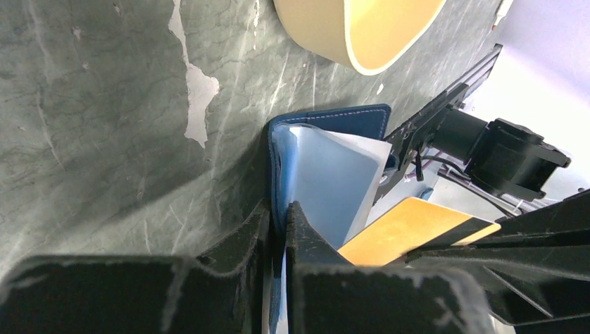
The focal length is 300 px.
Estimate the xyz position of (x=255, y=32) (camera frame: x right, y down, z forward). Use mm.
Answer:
(-17, -59, 133)

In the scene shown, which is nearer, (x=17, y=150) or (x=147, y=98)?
(x=17, y=150)

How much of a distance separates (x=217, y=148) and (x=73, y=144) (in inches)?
2.42

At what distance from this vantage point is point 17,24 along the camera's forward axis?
76 millimetres

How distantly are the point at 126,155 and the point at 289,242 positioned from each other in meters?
0.072

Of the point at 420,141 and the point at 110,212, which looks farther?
the point at 420,141

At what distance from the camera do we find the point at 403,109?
0.330m

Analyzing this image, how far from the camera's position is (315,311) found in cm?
3.1

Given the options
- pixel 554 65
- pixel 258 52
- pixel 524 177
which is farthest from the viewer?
pixel 554 65

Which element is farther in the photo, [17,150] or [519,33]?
[519,33]

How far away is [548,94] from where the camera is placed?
1.883ft

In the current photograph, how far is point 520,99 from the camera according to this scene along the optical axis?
61.1 cm

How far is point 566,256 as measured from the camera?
137mm

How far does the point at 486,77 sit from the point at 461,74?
0.228 metres

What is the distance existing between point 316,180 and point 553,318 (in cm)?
14.3

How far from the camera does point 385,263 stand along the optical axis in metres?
0.172

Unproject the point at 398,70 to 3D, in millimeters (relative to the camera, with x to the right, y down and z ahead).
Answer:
(92, -86, 270)

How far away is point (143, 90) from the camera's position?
0.355ft

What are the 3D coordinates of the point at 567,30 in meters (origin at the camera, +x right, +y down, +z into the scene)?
(0.467, -0.233, 0.517)

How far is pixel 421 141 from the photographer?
1.363 ft

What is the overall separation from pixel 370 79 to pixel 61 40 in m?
0.200

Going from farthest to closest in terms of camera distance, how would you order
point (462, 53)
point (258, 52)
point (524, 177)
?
point (462, 53)
point (524, 177)
point (258, 52)

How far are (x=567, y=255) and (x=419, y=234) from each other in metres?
0.065
